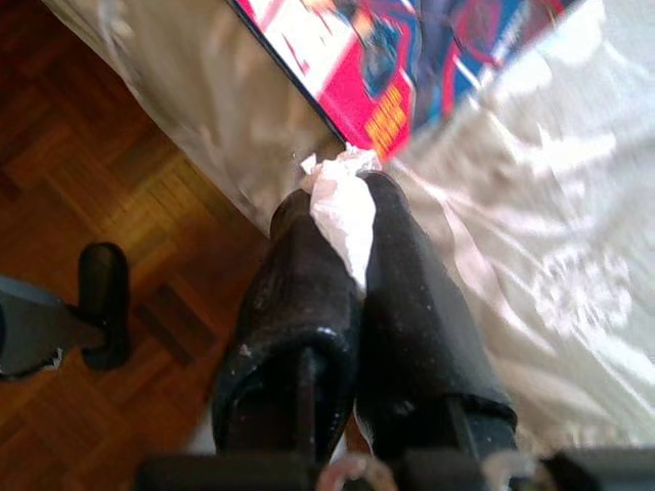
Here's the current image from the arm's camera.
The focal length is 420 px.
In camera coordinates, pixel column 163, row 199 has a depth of 68.6 centimetres.
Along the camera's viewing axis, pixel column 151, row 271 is 69.1 centimetres out.
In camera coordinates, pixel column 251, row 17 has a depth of 23.2 centimetres.
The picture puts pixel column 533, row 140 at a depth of 24.7 centimetres.
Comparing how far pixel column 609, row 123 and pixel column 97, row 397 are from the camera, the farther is pixel column 97, row 397.
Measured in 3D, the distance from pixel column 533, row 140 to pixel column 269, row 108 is 16.1 centimetres.
